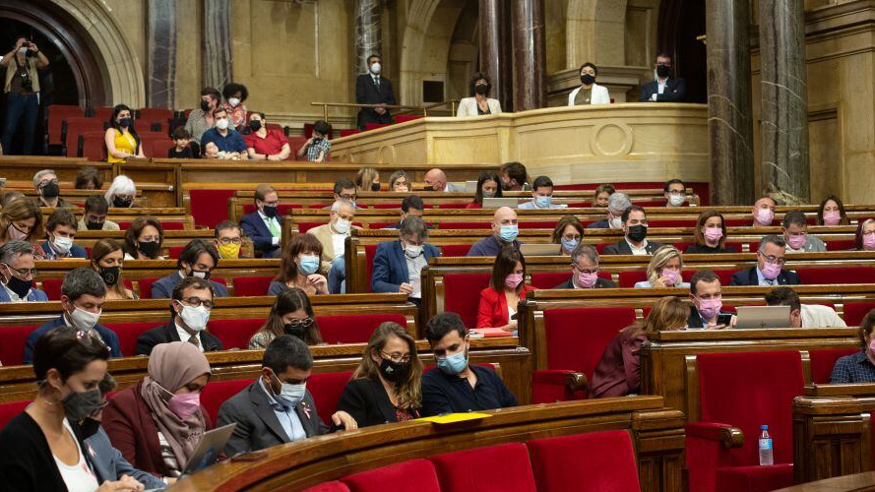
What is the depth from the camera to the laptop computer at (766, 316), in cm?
505.5
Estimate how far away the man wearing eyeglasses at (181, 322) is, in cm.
466.8
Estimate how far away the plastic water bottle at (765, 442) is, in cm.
458.2
